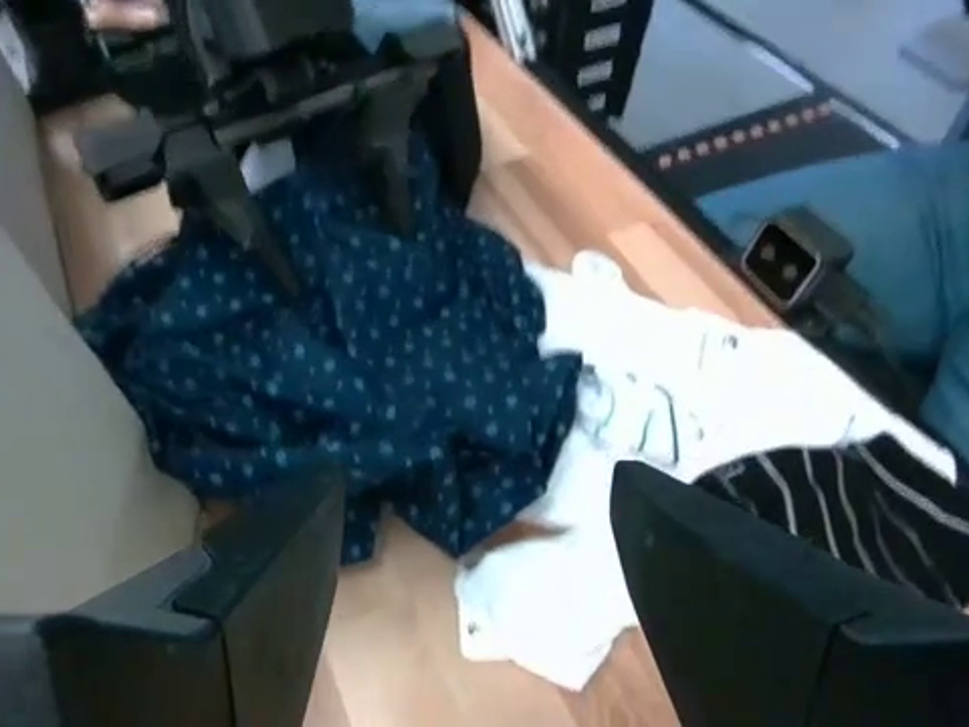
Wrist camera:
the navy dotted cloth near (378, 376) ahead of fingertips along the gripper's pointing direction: 173 millimetres
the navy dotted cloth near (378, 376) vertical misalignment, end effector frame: 45 millimetres down
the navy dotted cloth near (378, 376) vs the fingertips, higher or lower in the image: Higher
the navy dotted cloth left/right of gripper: Left
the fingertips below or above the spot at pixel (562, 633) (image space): Above
